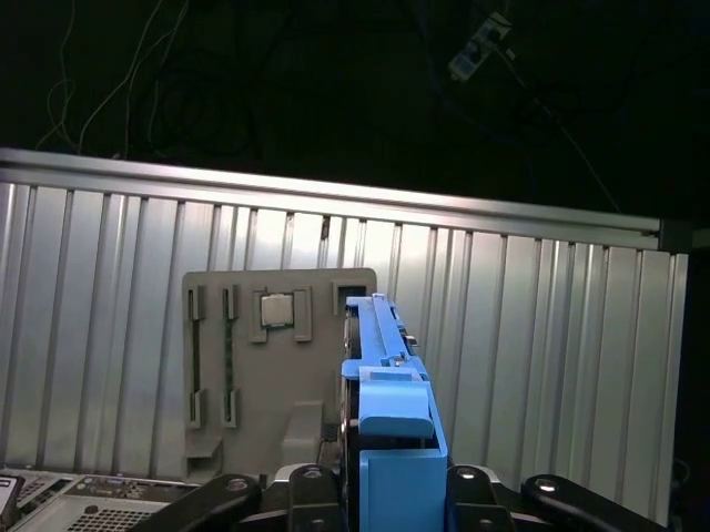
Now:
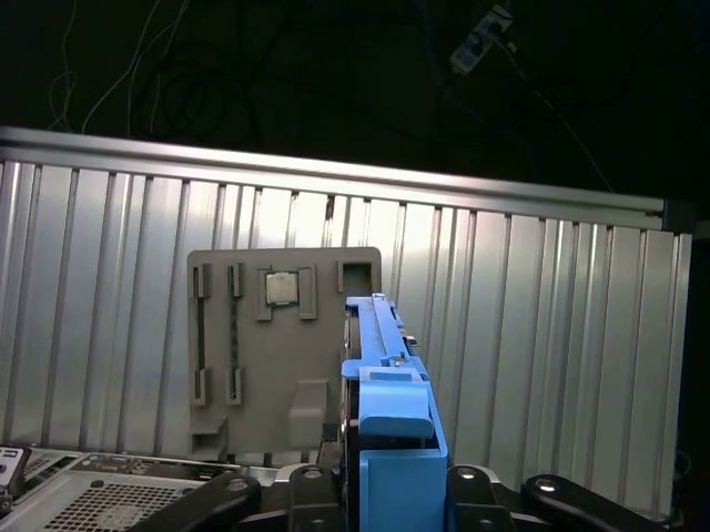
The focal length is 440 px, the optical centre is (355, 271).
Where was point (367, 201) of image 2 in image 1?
[363, 221]
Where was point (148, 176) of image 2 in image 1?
[143, 197]
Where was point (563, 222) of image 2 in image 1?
[558, 242]
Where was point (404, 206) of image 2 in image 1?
[400, 227]
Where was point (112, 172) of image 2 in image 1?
[107, 193]
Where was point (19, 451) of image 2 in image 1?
[12, 481]
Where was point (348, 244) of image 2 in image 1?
[344, 265]
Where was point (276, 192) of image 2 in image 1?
[272, 212]
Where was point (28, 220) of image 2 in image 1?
[23, 241]
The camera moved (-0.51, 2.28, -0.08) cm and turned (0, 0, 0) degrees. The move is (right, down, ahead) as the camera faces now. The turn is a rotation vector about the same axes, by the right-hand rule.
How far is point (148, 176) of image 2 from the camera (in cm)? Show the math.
Match in image 1: (143, 197)
Lens distortion: small
With the camera's turn undone = (143, 197) rotated by (0, 0, 0) degrees = (143, 197)
Shift in y = 197 - 176 = 21 px
Pixels from centre = 197 - 271 = -74 px
Depth = (focal length * move down - pixels from centre * move ahead) / shift = (440 * 2.28 - (-74) * (-0.08)) / 21 = (1003.2 - 5.92) / 21 = 997.28 / 21 = 47.5 cm
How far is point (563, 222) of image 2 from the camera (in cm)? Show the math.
Match in image 1: (558, 242)
Lens distortion: small
With the camera's turn undone = (558, 242) rotated by (0, 0, 0) degrees = (558, 242)
Shift in y = 242 - 222 = 20 px
Pixels from centre = 242 - 271 = -29 px
Depth = (focal length * move down - pixels from centre * move ahead) / shift = (440 * 2.28 - (-29) * (-0.08)) / 20 = (1003.2 - 2.32) / 20 = 1000.88 / 20 = 50.0 cm
